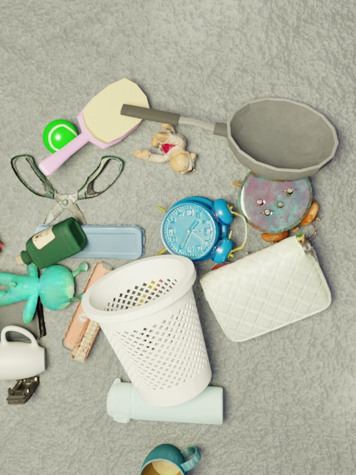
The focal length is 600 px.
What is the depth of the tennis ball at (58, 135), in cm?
111.4
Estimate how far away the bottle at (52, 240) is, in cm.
110.5
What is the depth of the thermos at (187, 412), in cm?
109.1
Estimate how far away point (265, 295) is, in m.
0.992
